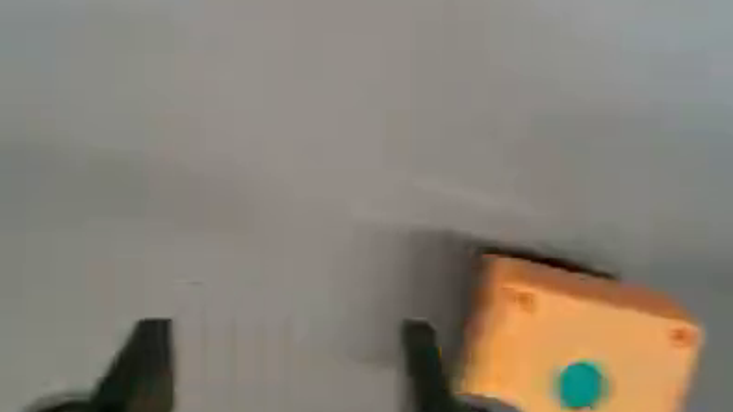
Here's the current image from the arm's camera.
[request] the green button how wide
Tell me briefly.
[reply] roughly 21 mm
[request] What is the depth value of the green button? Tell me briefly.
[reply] 307 mm from the camera.
